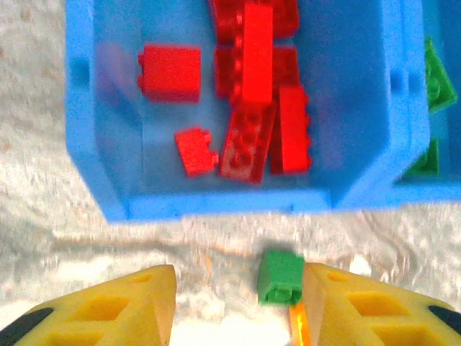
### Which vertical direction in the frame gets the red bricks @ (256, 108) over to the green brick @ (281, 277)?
Down.

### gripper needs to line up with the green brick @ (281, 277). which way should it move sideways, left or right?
Right.

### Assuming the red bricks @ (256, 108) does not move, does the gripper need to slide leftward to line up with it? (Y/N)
N.

